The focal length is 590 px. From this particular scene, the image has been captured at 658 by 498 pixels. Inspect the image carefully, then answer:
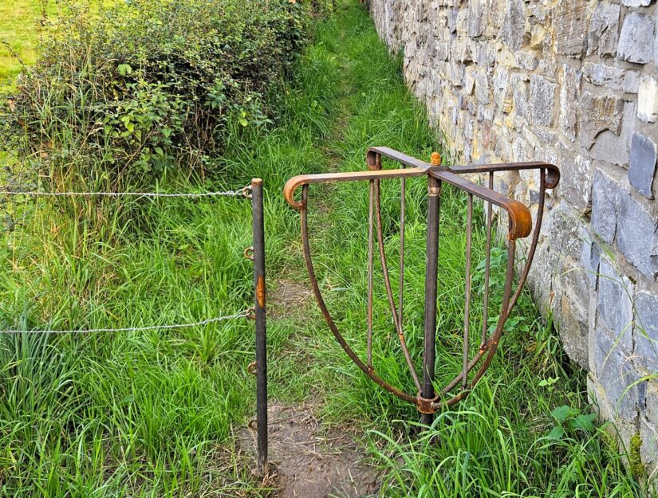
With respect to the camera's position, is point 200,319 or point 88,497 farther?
point 200,319

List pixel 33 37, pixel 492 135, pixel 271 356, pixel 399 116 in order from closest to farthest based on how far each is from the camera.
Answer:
pixel 271 356 → pixel 492 135 → pixel 399 116 → pixel 33 37

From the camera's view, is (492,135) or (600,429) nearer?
(600,429)

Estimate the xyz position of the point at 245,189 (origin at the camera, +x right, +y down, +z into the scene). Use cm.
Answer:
(-33, -23, 232)

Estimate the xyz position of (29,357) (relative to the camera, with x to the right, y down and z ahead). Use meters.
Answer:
(-1.31, 0.48, 2.61)

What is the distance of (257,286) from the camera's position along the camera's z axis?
2.27 meters

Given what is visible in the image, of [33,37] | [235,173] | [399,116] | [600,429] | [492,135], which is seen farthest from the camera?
[33,37]

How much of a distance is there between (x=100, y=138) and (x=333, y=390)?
7.75 feet

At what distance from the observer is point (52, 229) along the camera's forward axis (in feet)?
11.3

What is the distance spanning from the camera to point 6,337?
2.67 m

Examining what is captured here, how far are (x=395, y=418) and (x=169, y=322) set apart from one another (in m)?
1.31

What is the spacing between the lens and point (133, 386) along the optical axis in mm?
2611

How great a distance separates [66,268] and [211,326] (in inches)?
34.2

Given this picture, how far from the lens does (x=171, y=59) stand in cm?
443

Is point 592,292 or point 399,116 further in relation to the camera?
point 399,116

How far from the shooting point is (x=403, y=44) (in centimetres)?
784

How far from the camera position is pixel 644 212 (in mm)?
1792

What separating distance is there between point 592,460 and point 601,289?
0.60 metres

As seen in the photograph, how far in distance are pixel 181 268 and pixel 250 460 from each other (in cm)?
155

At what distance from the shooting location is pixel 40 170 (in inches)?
142

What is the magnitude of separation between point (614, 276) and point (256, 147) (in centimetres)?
352

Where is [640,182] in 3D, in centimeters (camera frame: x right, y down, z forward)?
(94, -20, 180)

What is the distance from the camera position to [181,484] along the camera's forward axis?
7.41ft
